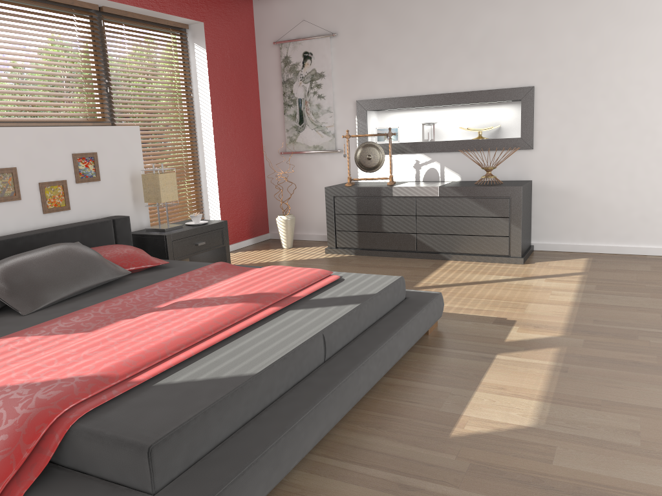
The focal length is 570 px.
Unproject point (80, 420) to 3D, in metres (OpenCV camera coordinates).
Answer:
(-0.69, 0.48, 1.59)

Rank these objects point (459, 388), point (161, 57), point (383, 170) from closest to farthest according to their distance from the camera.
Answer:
point (459, 388), point (161, 57), point (383, 170)

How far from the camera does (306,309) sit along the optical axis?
8.23 ft

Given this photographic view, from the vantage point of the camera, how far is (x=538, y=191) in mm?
4843

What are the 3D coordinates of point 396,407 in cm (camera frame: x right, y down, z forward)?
(26, 62, 223)

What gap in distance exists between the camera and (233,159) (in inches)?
219

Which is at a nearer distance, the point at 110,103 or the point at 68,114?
the point at 68,114

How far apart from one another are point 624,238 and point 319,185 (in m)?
2.81

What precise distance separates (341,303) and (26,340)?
1273mm

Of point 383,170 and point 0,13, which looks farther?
point 383,170

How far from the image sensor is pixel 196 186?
535 centimetres

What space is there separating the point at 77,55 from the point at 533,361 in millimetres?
3716

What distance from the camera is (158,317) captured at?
2.33 m

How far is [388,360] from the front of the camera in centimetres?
242

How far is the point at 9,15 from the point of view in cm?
369

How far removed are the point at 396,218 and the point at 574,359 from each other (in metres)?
2.45

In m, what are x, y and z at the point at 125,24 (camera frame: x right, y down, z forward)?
(-1.63, -1.77, 4.55)

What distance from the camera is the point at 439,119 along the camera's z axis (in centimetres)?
536

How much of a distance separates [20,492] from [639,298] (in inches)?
131

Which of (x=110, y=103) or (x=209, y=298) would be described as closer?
(x=209, y=298)

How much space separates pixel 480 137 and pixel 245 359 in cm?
375

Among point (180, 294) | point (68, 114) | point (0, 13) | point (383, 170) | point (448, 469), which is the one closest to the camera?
point (448, 469)

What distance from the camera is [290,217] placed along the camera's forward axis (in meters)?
5.49
